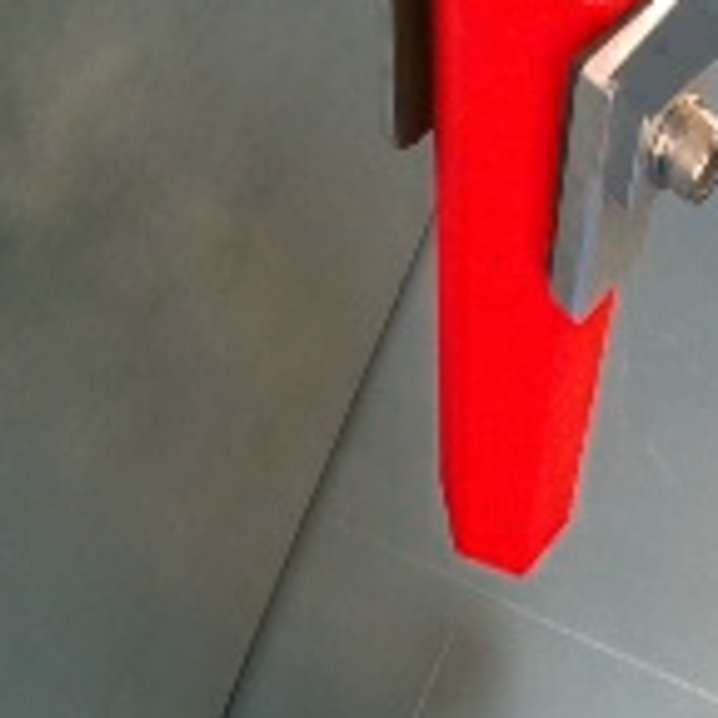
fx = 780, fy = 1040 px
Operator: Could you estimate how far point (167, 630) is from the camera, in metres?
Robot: 0.28 metres
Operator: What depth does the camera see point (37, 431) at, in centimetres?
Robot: 26 centimetres
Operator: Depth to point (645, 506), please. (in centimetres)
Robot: 33 centimetres
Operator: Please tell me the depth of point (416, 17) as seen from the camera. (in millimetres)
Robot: 139 millimetres
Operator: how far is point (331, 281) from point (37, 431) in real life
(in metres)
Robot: 0.13 metres
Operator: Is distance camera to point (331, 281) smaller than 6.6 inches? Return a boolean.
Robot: false
